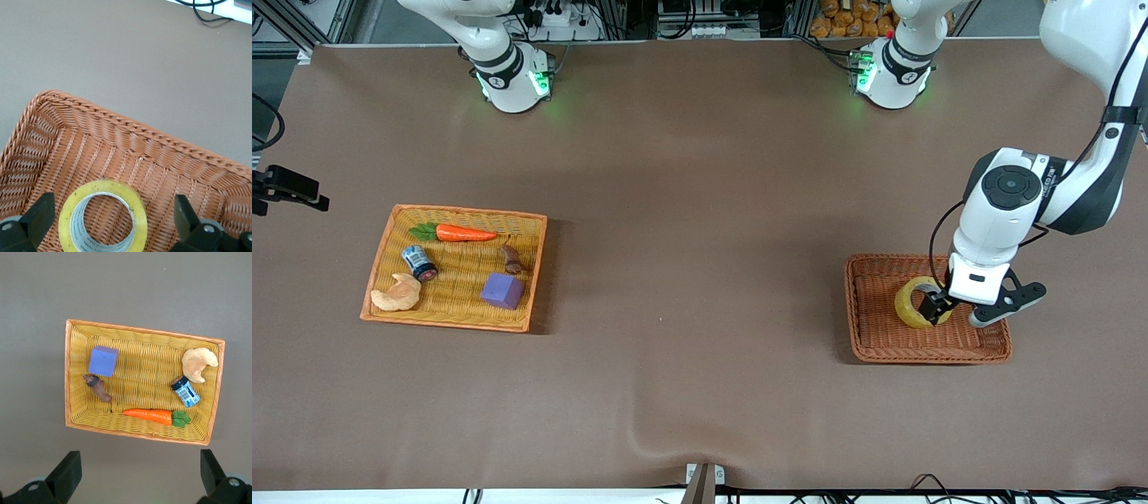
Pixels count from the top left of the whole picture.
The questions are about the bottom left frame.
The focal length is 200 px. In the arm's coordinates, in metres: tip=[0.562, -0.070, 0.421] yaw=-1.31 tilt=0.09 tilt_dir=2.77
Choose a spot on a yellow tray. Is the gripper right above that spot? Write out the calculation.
Yellow tray: at (143, 330)
Going straight down, the gripper lands at: (157, 372)
Offset right in the picture ≈ -0.030 m
Offset up in the picture ≈ 0.112 m
Picture right, in the arm's axes = (cos(yaw), sin(yaw)) = (cos(-1.31), sin(-1.31)) = (0.258, -0.966)
Picture up, in the arm's axes = (-sin(yaw), cos(yaw)) = (0.966, 0.258)
Move = offset right · picture right + offset up · picture up = -0.030 · (0.258, -0.966) + 0.112 · (0.966, 0.258) = (0.100, 0.058) m
New position = tip + move = (0.562, -0.070) + (0.100, 0.058) = (0.662, -0.012) m
Distance to move = √(0.100² + 0.058²) = 0.116 m
Lined up (within 0.02 m)? 0.116 ≥ 0.02, so no
